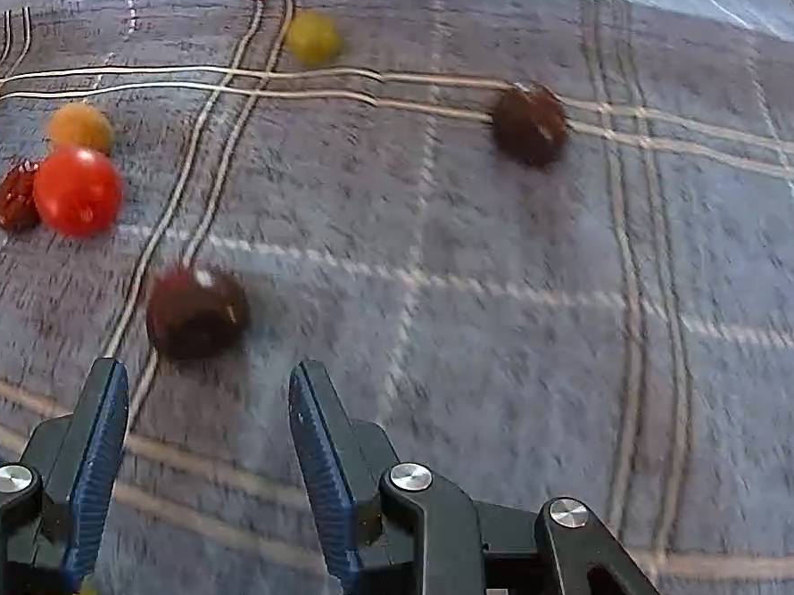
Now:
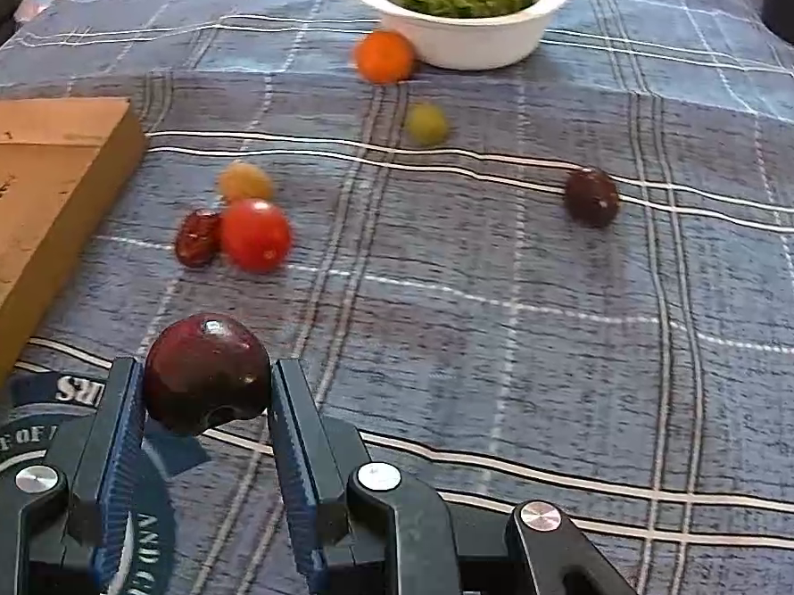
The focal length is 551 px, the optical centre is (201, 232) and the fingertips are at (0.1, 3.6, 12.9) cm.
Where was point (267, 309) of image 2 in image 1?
[88, 284]
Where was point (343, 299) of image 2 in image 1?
[176, 270]
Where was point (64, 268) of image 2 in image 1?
out of view
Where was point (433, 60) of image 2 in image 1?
out of view
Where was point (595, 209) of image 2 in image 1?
[535, 140]
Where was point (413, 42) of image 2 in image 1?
out of view
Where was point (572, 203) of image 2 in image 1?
[503, 134]
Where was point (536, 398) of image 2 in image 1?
[435, 416]
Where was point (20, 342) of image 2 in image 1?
out of view
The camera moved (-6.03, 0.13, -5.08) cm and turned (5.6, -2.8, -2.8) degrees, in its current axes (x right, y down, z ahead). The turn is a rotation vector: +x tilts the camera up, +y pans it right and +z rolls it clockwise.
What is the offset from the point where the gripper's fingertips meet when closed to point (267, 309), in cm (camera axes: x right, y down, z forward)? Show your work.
Match in image 1: (88, 284)
Lens distortion: small
Without the rotation = (88, 284) rotated by (-5.6, 2.8, 2.8) degrees = (111, 333)
Parallax in x = 111 - 267 = -156 px
Pixels from centre = 111 - 201 = -90 px
Depth = (focal length × move right - pixels from centre × move ahead) / parallax = (551 × (-6.03) - (-90) × (-5.08)) / (-156) = (-3322.53 - 457.2) / (-156) = -3779.73 / (-156) = 24.2 cm
Right of the camera = (x - centre x) × depth / focal length = (267 - 201) × 24.2 / 551 = 2.9 cm
Down from the camera = (y - centre y) × depth / focal length = (309 - 232) × 24.2 / 551 = 3.4 cm
Offset = (right, down, depth) - fingertips = (2.9, 3.4, 24.2) - (0.1, 3.6, 12.9) = (2.8, -0.2, 11.3) cm
Between the fingers? no
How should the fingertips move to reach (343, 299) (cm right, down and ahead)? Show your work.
Match in image 1: (176, 270)
Lens distortion: small
Without the rotation = (176, 270) rotated by (-5.6, 2.8, 2.8) degrees = (200, 324)
Parallax in x = 200 - 343 = -143 px
Pixels from centre = 200 - 201 = -1 px
Depth = (focal length × move right - pixels from centre × move ahead) / parallax = (551 × (-6.03) - (-1) × (-5.08)) / (-143) = (-3322.53 - 5.08) / (-143) = -3327.61 / (-143) = 23.3 cm
Right of the camera = (x - centre x) × depth / focal length = (343 - 201) × 23.3 / 551 = 6.0 cm
Down from the camera = (y - centre y) × depth / focal length = (299 - 232) × 23.3 / 551 = 2.8 cm
Offset = (right, down, depth) - fingertips = (6.0, 2.8, 23.3) - (0.1, 3.6, 12.9) = (5.9, -0.8, 10.4) cm
Between the fingers? no
